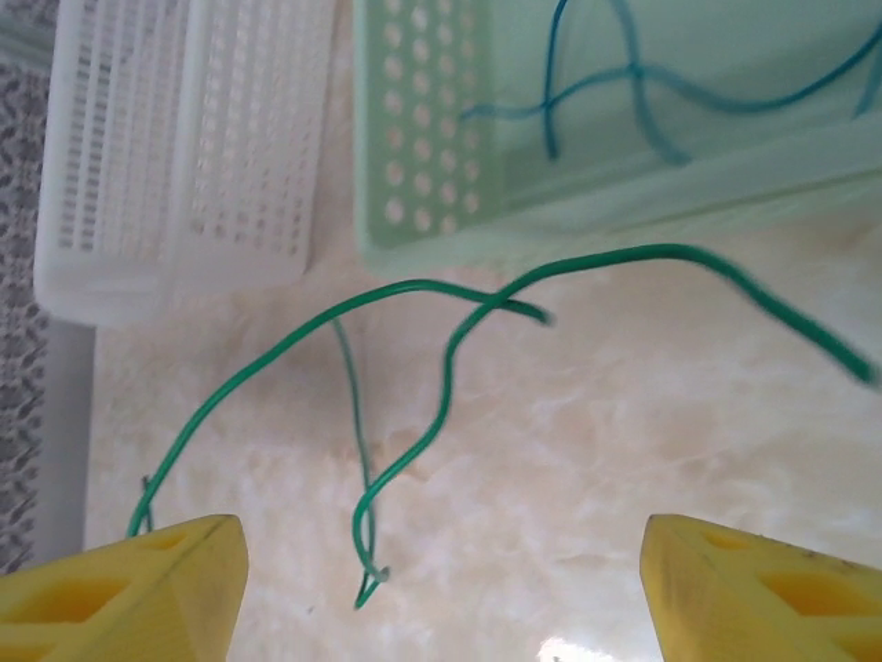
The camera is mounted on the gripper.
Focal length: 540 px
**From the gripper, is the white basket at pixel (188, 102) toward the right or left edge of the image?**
left

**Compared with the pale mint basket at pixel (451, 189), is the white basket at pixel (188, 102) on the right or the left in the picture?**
left

